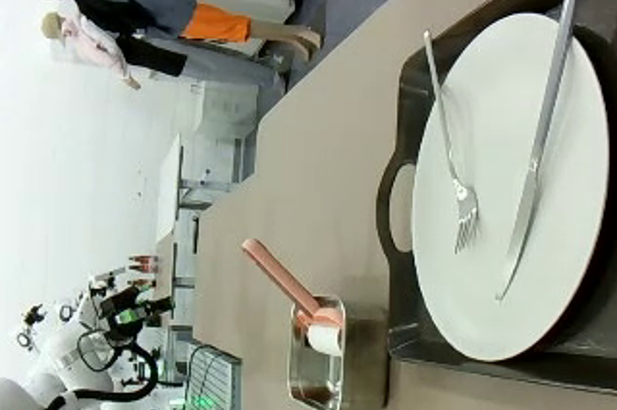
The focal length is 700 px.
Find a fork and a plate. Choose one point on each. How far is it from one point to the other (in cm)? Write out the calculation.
Fork: at (467, 201), depth ≈ 55.7 cm
Plate: at (498, 79), depth ≈ 52.3 cm
Difference in the image plane ≈ 9.5 cm
Depth difference = 55.7 − 52.3 = 3.4 cm
Straight-line distance = √(difference in the image plane² + depth difference²) = √(9.5² + 3.4²) = 10.1 cm
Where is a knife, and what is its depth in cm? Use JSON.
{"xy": [523, 220], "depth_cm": 48.3}
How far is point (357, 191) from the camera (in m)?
0.834
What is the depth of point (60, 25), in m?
3.991
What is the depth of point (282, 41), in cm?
414.5
